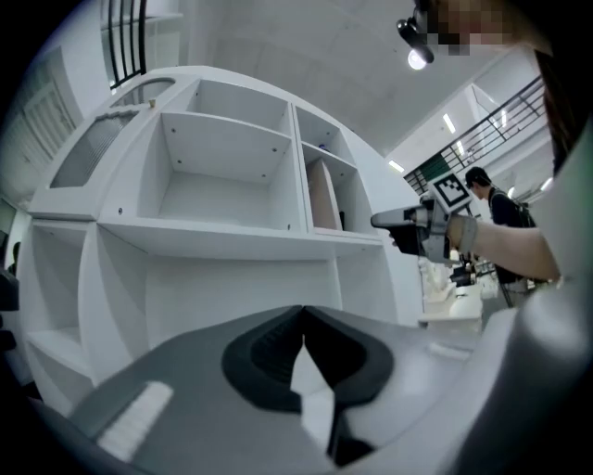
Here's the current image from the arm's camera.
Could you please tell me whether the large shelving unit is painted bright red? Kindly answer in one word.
No
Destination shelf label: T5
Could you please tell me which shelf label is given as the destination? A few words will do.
Shelf label T5
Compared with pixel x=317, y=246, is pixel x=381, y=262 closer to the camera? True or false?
false
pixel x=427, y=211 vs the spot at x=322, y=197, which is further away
the spot at x=322, y=197
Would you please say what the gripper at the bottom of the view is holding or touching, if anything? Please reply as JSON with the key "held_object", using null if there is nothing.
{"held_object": null}
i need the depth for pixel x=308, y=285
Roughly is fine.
53 centimetres
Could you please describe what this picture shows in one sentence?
A wide-angle view from a gripper shows a large white shelving unit with open compartments, a person's arm with a gripper device and a square black-and-white marker on the right, and another person in dark clothing in the background.
